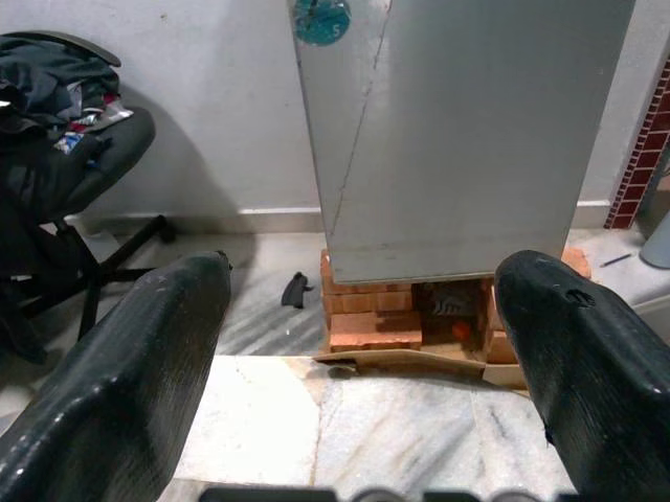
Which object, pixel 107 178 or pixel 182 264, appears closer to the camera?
pixel 182 264

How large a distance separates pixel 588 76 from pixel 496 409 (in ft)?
2.010

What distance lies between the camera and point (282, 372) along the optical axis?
0.965 meters

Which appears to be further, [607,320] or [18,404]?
[18,404]

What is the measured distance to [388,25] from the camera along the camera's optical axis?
56.4cm

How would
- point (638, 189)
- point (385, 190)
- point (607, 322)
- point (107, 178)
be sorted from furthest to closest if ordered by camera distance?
point (638, 189) > point (107, 178) > point (385, 190) > point (607, 322)

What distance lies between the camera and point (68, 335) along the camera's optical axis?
1116 millimetres

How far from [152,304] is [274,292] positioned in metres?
1.109

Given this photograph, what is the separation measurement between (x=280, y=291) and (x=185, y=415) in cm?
109.9

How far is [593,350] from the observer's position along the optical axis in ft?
0.220

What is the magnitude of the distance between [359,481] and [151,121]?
0.929 m

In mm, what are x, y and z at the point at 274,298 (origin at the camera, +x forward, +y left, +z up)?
(1148, 171, -134)

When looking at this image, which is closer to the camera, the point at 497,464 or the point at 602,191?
the point at 497,464

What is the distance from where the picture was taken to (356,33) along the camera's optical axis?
0.570 metres

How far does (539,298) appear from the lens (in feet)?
0.270

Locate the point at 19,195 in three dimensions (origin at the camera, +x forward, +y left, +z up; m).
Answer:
(0.792, 0.594, 0.100)

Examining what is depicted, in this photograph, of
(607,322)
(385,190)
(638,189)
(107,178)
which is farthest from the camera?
(638,189)

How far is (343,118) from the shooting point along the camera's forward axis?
640 mm

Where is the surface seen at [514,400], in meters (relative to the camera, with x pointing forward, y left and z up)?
(0.851, -0.352, -0.303)

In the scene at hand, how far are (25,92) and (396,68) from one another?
0.779 metres

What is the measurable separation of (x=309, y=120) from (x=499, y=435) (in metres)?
0.668

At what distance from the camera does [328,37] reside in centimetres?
57.2

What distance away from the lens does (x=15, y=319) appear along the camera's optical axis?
2.759 ft
